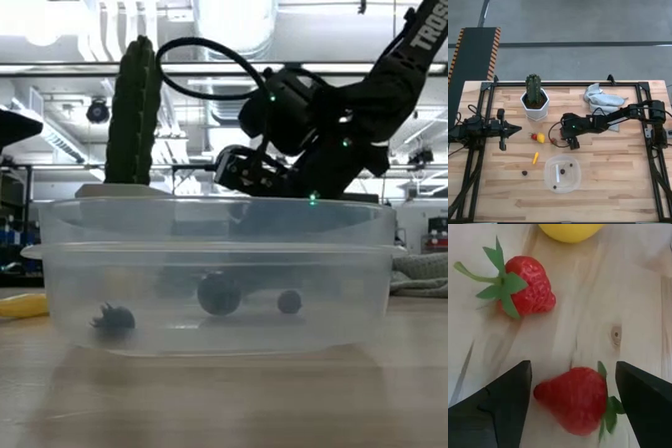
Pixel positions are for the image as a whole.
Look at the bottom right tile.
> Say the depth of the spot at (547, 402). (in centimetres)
Roughly 10.2 centimetres.
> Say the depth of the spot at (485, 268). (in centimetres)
Roughly 12.6 centimetres.
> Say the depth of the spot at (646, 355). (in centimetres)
Roughly 13.8 centimetres.
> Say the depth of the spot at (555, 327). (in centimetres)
Roughly 12.6 centimetres.
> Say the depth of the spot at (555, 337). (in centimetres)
Roughly 12.4 centimetres.
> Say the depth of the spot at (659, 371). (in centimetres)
Roughly 13.6 centimetres.
